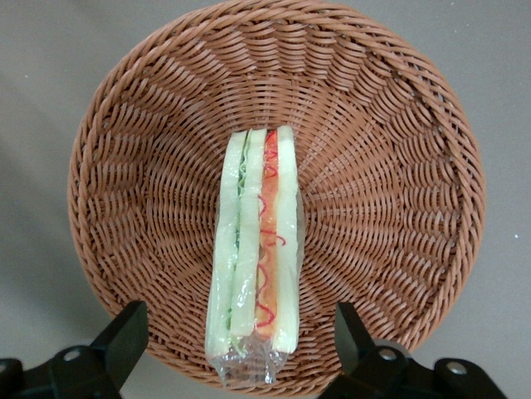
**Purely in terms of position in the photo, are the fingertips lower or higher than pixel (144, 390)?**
In the photo, the fingertips appear higher than pixel (144, 390).

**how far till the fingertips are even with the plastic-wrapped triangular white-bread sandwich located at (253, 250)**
Something like 2.8 cm.

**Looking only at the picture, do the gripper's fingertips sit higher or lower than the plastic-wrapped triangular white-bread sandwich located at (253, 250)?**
In the picture, the gripper's fingertips appear lower than the plastic-wrapped triangular white-bread sandwich located at (253, 250).

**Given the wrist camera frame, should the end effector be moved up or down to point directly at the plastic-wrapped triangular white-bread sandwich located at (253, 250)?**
Up, in the camera frame.

